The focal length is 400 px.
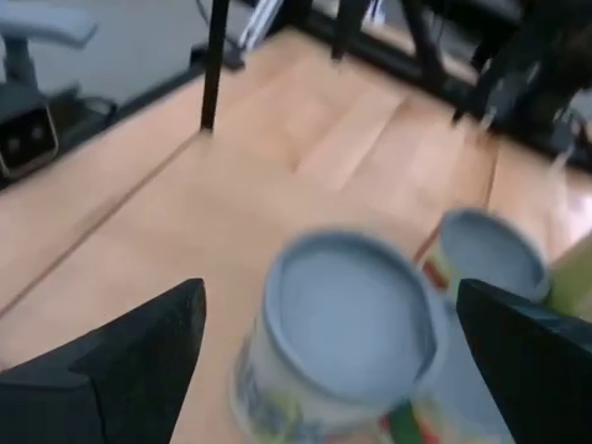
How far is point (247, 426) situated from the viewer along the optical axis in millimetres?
172

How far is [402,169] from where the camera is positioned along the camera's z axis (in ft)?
1.36

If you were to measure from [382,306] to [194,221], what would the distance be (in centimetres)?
14.2

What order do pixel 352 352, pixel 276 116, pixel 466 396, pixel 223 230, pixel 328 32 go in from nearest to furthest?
pixel 352 352 → pixel 466 396 → pixel 223 230 → pixel 276 116 → pixel 328 32

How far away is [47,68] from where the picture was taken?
31.94 inches

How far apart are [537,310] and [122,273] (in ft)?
0.63

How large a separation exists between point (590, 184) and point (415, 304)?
0.48 metres

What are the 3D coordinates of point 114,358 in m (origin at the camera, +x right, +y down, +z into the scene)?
(-0.029, 0.022, 0.064)

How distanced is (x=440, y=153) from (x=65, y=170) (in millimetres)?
374

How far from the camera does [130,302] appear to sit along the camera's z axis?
0.20m

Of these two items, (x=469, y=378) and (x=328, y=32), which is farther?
(x=328, y=32)

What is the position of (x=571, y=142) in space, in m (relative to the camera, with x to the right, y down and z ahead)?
(0.357, -0.103, 0.510)

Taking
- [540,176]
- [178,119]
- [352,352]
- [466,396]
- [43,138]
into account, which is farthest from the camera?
[540,176]

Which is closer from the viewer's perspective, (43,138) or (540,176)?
(43,138)

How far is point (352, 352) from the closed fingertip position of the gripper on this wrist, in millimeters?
34

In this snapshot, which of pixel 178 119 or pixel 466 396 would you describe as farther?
pixel 178 119

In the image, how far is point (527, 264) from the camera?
0.22m

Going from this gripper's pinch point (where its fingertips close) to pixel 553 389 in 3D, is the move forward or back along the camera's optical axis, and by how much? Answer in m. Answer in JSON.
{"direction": "back", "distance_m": 0.036}

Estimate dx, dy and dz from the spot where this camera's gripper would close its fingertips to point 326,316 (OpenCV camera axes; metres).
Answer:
(-0.001, 0.013, 0.028)

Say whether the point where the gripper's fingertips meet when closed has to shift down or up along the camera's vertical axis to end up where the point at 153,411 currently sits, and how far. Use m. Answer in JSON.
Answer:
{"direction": "down", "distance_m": 0.017}

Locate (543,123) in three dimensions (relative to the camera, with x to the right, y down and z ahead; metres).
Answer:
(0.321, -0.127, 0.511)

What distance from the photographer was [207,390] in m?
0.18

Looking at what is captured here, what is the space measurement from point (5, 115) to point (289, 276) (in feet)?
0.76

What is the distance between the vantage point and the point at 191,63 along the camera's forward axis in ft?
1.48

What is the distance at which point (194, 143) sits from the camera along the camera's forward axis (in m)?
0.29

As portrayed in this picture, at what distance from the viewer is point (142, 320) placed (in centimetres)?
7.9

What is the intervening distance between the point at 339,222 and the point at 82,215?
0.593 ft
